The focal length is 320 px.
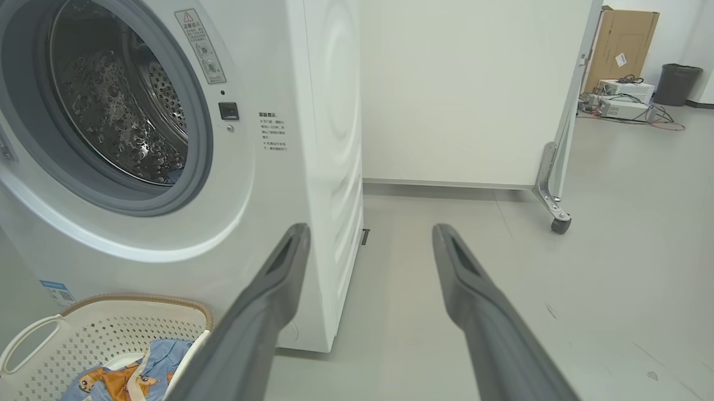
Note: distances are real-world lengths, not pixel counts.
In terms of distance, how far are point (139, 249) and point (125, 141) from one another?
25.4 centimetres

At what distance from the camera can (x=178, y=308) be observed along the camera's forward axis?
517 millimetres

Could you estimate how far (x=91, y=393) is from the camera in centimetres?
45.9

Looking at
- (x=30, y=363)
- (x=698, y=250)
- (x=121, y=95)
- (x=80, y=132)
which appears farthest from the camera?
(x=698, y=250)

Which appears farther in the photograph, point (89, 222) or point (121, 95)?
point (121, 95)

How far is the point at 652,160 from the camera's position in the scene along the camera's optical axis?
4.609ft

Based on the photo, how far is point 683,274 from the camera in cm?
74.1

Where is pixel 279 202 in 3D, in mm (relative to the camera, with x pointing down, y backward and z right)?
(2, -408, -102)

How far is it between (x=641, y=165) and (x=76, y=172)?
1903 millimetres

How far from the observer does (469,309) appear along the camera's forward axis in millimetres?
84

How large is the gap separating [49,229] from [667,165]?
6.776 feet

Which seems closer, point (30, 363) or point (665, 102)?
point (30, 363)

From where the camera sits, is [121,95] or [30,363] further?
[121,95]

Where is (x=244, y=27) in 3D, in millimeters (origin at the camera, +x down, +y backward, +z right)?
(-172, -325, -113)

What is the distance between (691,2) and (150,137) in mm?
3304

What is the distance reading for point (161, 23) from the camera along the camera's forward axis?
35.3 cm

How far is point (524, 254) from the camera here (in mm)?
837

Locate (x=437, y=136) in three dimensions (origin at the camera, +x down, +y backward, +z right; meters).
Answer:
(-0.197, -0.986, 0.244)

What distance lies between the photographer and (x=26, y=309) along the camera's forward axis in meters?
0.689

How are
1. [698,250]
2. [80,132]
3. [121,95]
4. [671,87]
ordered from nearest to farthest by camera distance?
[80,132] < [121,95] < [698,250] < [671,87]

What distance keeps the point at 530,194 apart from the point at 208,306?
3.626ft

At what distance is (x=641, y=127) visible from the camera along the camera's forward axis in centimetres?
187.5

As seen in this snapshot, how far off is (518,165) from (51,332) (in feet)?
3.882
